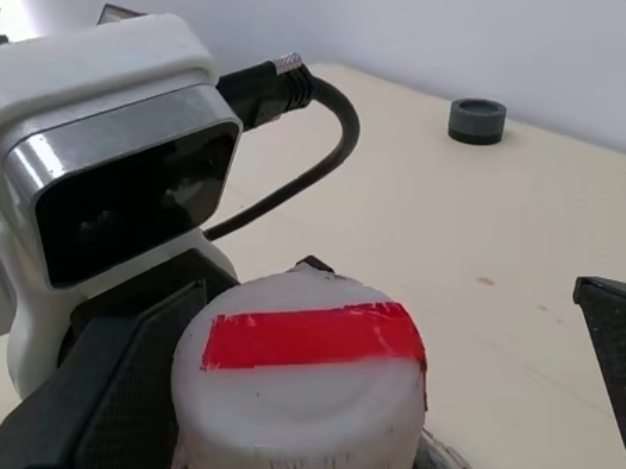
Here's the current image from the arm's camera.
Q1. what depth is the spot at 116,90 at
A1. 10.4 cm

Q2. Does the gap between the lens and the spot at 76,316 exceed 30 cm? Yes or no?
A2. no

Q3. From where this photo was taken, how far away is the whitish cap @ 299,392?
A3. 7.9 cm

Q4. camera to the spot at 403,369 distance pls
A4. 8.3 cm

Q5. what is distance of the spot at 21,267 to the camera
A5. 11.9 cm

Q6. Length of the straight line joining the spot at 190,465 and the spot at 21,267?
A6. 6.3 cm

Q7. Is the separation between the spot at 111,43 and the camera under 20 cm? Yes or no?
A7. yes

